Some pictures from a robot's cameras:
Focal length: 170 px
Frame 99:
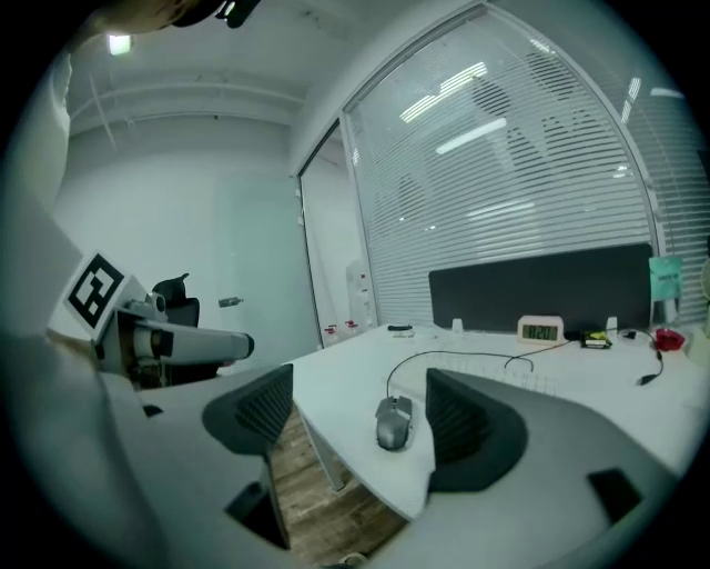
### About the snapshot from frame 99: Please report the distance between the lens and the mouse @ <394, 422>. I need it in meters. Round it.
Roughly 0.2 m.

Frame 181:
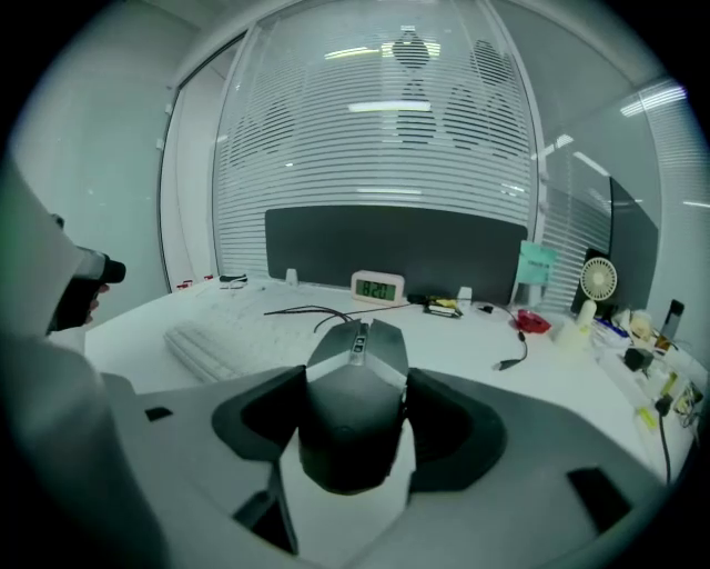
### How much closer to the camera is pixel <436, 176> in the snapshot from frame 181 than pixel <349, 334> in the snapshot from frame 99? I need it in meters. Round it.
1.7 m.

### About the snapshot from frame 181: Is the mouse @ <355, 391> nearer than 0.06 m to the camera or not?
No.

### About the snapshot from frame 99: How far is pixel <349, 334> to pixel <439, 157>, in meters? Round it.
Roughly 2.0 m.

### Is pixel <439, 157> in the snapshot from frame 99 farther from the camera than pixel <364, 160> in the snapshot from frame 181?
Yes.

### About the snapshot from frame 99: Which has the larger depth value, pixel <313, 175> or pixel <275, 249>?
Pixel <313, 175>.

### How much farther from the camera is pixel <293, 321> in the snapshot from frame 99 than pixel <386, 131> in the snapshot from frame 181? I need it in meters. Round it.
1.2 m.

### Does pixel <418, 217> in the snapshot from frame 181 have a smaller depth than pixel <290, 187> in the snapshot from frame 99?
Yes.

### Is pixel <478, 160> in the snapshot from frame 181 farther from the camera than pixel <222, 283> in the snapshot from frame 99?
No.

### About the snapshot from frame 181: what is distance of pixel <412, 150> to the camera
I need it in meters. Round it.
Roughly 0.4 m.

